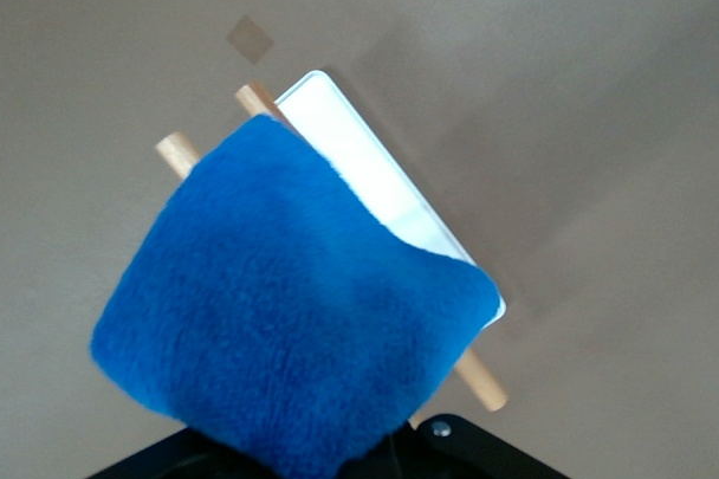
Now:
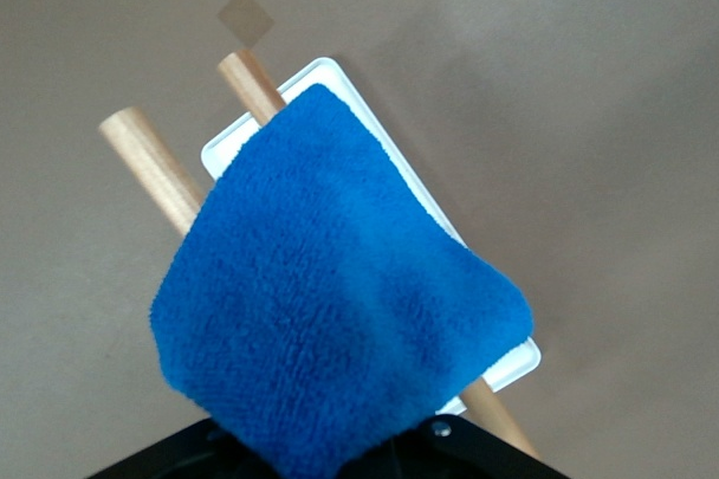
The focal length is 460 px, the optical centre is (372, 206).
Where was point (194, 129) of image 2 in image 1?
[212, 133]
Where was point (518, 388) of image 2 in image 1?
[490, 334]
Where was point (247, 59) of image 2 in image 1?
[257, 88]
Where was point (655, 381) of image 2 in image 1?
[602, 323]
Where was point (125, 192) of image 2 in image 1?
[159, 187]
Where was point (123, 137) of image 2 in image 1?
[173, 154]
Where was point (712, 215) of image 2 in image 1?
[642, 186]
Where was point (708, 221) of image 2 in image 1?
[640, 191]
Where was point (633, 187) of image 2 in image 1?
[576, 165]
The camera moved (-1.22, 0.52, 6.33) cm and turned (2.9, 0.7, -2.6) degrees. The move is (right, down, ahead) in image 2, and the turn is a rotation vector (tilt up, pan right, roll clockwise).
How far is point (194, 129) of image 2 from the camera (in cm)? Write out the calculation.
Match in image 1: (212, 133)
Lens distortion: small
With the camera's turn undone = (212, 133) rotated by (-2.9, -0.7, 2.6) degrees = (210, 149)
Disparity in y = 149 − 129 = 20 px
Pixels from centre = 149 − 206 = -57 px
Depth = (focal length × move down − pixels from centre × move ahead) ÷ disparity = (460 × 0.52 − (-57) × 6.33) ÷ 20 = (239.2 − (-360.81)) ÷ 20 = 600.01 ÷ 20 = 30.0 cm
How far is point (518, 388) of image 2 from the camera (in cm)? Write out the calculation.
Match in image 1: (490, 334)
Lens distortion: small
With the camera's turn undone = (490, 334) rotated by (-2.9, -0.7, 2.6) degrees = (479, 364)
Disparity in x = 479 − 518 = -39 px
Pixels from centre = 479 − 372 = 107 px
Depth = (focal length × move right − pixels from centre × move ahead) ÷ disparity = (460 × (-1.22) − 107 × 6.33) ÷ (-39) = (-561.2 − 677.31) ÷ (-39) = -1238.51 ÷ (-39) = 31.8 cm
